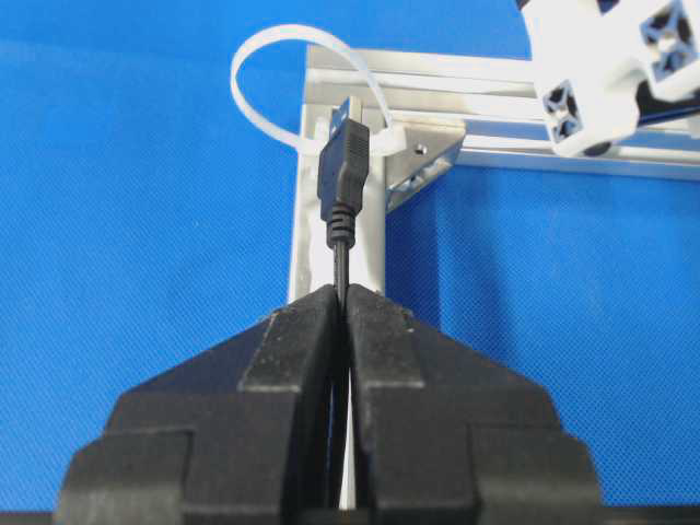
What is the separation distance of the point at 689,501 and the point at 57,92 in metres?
0.270

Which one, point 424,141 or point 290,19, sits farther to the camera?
point 290,19

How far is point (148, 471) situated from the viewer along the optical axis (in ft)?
0.224

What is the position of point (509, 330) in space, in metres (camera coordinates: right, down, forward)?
(0.056, 0.020, 0.244)

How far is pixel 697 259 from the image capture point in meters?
0.262

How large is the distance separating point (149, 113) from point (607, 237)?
0.182 m

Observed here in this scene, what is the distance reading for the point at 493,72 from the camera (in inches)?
10.19

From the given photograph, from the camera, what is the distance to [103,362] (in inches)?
9.04

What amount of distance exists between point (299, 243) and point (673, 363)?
13.3 centimetres

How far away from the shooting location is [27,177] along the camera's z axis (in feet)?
0.860

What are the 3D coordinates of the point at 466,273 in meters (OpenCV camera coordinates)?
(0.043, 0.001, 0.254)

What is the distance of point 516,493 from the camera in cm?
6.8

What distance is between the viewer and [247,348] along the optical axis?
103 millimetres

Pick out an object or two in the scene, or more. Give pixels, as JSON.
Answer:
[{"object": "thin black wire", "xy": [341, 181]}]

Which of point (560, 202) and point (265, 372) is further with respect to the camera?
point (560, 202)

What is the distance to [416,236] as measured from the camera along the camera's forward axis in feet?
0.853

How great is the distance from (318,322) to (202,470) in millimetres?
53
